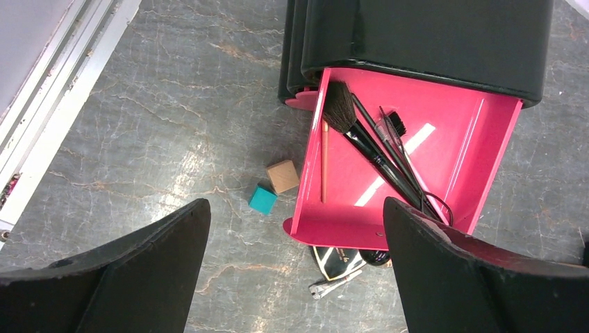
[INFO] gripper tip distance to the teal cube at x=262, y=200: 19.8 centimetres.
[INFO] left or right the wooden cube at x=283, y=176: Left.
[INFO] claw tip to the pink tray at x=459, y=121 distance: 20.2 centimetres.
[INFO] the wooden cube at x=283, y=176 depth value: 33.9 centimetres.
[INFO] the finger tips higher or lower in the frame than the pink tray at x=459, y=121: Lower.
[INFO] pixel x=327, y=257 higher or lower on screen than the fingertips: Lower.
